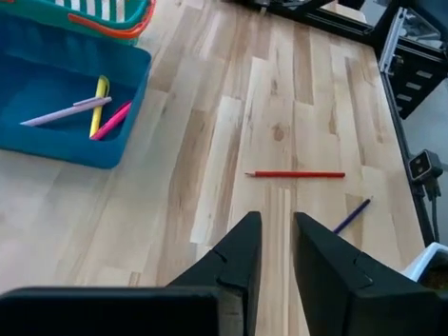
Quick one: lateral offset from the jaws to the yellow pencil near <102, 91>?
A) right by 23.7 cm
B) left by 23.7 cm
B
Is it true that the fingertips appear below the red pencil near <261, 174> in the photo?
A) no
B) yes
B
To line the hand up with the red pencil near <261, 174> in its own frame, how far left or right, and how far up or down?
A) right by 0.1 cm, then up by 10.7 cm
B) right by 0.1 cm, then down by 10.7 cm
B
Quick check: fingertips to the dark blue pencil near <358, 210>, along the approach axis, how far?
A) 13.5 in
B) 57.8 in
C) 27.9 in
A
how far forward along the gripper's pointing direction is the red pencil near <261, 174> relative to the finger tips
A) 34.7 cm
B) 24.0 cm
A
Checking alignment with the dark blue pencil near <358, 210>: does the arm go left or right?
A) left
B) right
B
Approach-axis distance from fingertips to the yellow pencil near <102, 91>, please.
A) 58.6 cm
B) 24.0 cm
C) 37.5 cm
C
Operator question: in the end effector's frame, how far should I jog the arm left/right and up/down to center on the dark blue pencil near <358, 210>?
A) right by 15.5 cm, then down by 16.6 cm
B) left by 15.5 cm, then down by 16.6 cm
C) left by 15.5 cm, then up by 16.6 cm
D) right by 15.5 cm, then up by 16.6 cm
A
